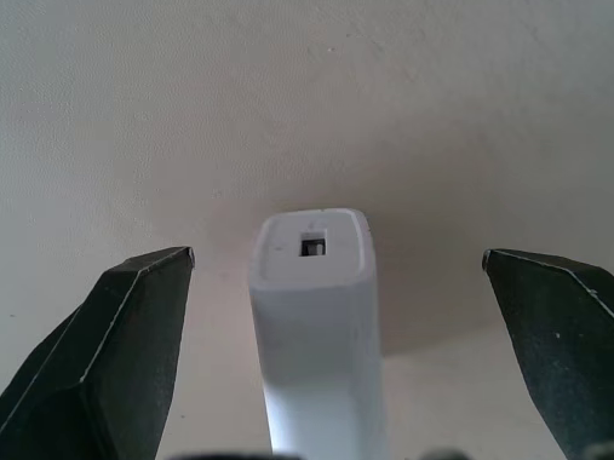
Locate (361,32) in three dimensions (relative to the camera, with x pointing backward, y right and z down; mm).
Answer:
(-100, 12, -42)

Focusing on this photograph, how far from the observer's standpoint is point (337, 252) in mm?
90

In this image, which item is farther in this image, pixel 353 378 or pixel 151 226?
pixel 151 226

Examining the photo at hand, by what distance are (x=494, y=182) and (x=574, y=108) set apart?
0.022 metres

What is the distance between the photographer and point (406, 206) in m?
0.110

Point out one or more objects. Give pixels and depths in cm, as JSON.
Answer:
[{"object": "white charger", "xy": [317, 327], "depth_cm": 8.3}]

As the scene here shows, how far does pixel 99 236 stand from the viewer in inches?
4.81

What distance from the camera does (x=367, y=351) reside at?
0.085 m

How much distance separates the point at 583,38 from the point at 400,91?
0.125 feet

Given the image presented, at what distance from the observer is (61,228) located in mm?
123

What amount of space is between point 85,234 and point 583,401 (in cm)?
11.4

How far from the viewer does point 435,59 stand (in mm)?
101

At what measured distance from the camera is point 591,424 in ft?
0.234

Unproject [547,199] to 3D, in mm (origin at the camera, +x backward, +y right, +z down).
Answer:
(-108, 54, -7)

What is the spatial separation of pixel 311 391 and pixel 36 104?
0.092m

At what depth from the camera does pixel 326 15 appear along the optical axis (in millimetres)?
100

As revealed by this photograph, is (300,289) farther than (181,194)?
No
